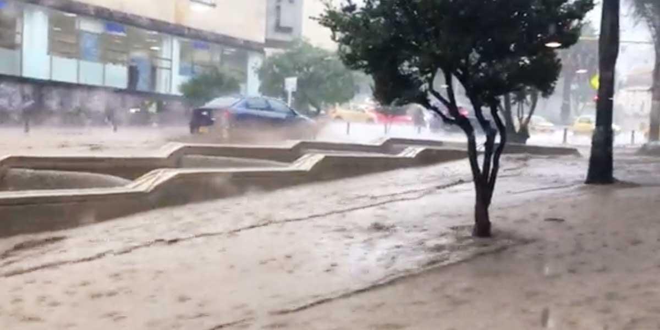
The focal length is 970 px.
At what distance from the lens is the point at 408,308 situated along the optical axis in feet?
22.3

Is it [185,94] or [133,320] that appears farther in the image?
[185,94]

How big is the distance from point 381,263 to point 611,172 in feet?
23.4

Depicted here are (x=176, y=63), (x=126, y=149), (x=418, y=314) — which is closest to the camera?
(x=418, y=314)

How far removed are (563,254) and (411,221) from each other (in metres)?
2.74

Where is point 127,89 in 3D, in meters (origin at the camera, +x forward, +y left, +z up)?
(34.69, 7.20, 2.67)

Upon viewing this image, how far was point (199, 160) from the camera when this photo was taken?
1700 centimetres

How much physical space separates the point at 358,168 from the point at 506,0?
798 centimetres

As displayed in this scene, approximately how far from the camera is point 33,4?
3219 centimetres

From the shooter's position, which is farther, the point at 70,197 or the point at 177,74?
the point at 177,74

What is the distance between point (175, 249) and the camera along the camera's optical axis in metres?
9.80

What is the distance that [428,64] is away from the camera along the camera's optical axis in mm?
9125

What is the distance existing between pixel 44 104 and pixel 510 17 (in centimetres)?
2503

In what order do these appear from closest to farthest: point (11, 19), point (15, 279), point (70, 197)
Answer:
1. point (15, 279)
2. point (70, 197)
3. point (11, 19)

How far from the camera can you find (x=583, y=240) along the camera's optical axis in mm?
9312

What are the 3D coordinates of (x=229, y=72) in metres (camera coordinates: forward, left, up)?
(36.16, 3.75, 3.44)

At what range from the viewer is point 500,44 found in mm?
9305

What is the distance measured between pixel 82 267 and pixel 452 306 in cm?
389

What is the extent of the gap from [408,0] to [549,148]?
15.4 m

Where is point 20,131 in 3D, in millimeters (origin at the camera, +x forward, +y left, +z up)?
(26281, 8348, 913)

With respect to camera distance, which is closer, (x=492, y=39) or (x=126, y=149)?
(x=492, y=39)

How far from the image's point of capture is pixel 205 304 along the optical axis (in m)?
7.34

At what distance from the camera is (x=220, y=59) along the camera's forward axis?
38812 mm
